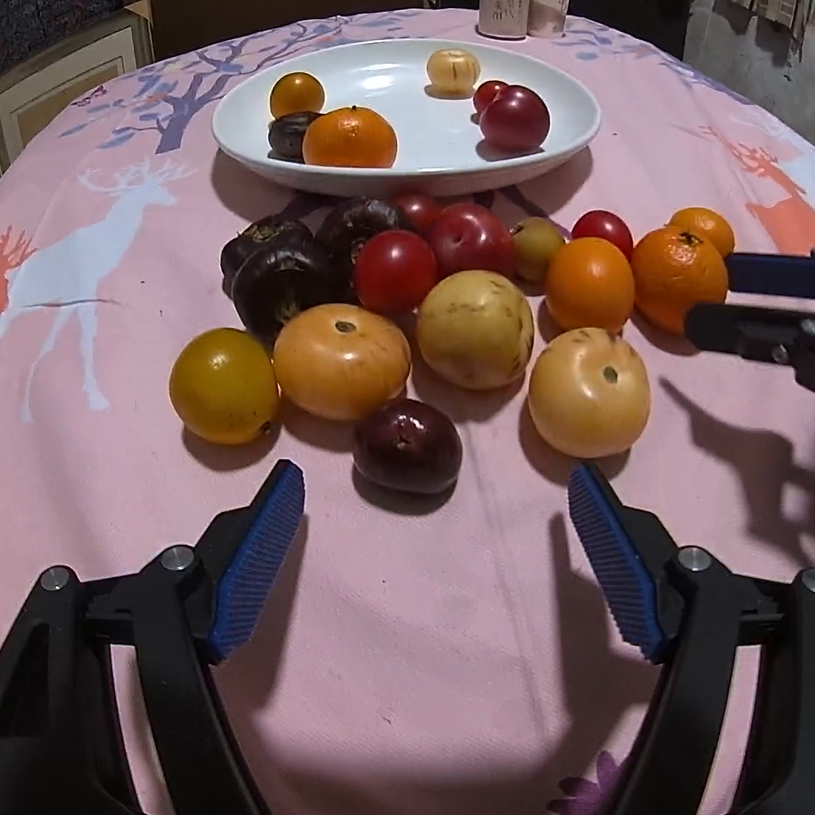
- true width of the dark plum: 3 cm
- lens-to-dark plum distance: 12 cm
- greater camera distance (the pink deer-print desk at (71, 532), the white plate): The white plate
